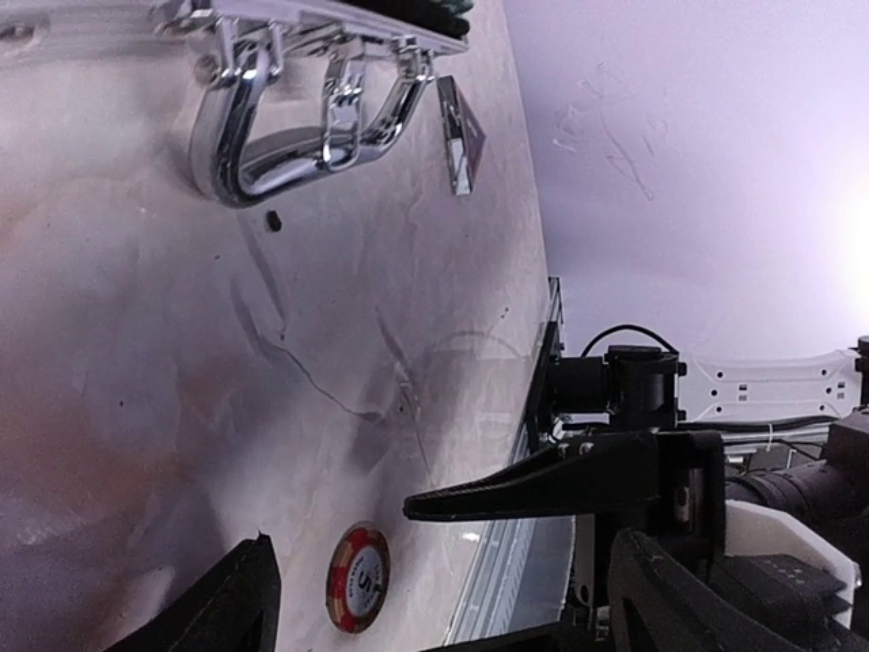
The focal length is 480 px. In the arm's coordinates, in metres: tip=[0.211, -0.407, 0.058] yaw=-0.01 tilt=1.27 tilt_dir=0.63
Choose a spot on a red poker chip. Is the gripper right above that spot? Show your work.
Red poker chip: pixel (357, 583)
Spot straight below the gripper: (265, 535)
Gap right in the image ≈ 0.044 m
Gap up in the image ≈ -0.029 m
Image right, in the arm's axes = (cos(yaw), sin(yaw)) = (cos(-0.01), sin(-0.01)) = (1.000, -0.010)
Image up, in the arm's axes = (-sin(yaw), cos(yaw)) = (0.010, 1.000)
Move = gap right × image right + gap up × image up = 0.044 × (1.000, -0.010) + (-0.029) × (0.010, 1.000) = (0.044, -0.029) m
Goal = tip + move = (0.211, -0.407) + (0.044, -0.029) = (0.255, -0.436) m
Length of the move = √(0.044² + (-0.029)²) = 0.053 m
Lined up (within 0.02 m)? 0.053 ≥ 0.02, so no
